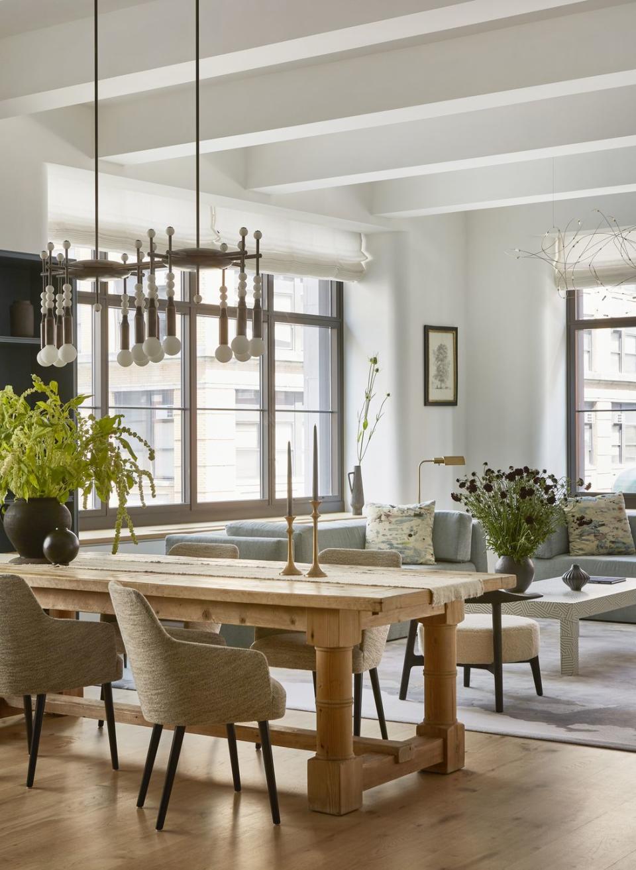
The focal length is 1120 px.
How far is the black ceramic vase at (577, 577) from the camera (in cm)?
602.7
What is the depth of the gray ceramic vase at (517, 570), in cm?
584.0
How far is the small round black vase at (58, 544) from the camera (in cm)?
459.8
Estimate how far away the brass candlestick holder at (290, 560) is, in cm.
421.9
